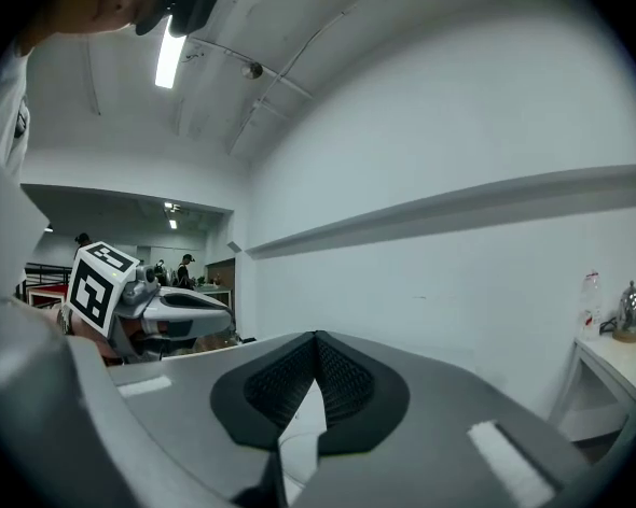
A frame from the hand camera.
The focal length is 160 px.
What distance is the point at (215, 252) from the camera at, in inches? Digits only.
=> 176.9
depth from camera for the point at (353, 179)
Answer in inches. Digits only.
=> 41.2
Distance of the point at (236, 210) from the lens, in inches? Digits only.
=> 101.3
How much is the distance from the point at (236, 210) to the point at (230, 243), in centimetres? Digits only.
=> 58.5
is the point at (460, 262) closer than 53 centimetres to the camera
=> No
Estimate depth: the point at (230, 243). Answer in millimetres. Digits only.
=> 2590
